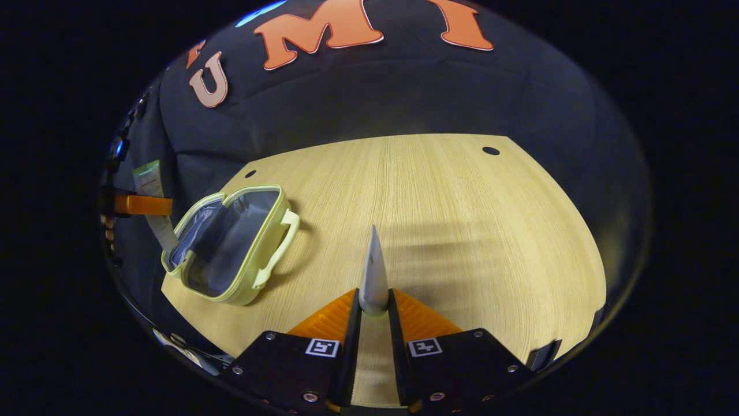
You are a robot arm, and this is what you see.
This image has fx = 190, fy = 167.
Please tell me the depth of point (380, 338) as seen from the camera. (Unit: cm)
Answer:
18.3 cm
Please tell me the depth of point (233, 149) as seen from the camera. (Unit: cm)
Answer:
62.7 cm
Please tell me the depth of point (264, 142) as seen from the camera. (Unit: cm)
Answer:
61.5 cm
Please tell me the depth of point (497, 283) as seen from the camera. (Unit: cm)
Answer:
19.8 cm
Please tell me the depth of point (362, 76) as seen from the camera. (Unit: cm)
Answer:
39.6 cm
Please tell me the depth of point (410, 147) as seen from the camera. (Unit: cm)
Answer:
50.8 cm
